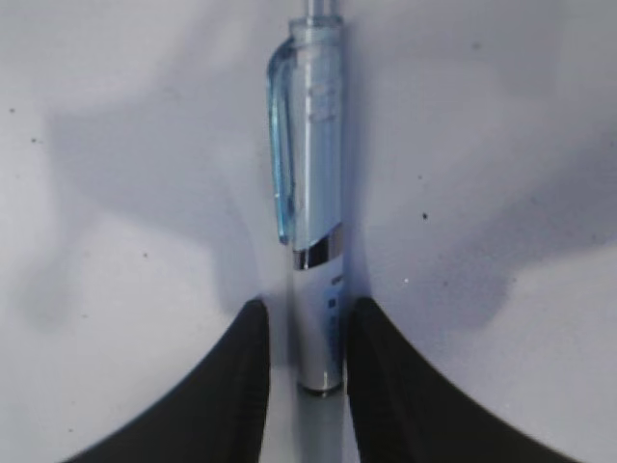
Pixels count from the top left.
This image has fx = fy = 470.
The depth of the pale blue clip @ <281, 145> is 10.0 centimeters.
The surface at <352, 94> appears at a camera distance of 10.2 centimeters.
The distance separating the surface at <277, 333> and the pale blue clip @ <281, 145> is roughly 5.0 centimeters.
